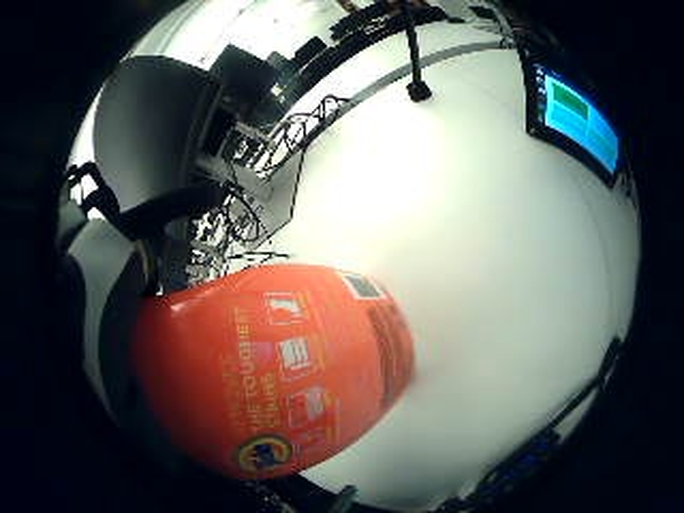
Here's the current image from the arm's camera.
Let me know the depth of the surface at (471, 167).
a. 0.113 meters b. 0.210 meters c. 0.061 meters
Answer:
a
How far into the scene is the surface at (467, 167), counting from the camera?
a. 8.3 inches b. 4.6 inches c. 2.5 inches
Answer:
b
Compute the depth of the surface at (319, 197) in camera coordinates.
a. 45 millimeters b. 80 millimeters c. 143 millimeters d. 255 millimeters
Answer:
d
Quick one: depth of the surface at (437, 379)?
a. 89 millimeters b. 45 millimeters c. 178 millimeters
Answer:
a
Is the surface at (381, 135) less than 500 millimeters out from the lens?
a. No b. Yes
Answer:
b
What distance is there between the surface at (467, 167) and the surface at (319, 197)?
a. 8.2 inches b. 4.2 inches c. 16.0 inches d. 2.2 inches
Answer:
a
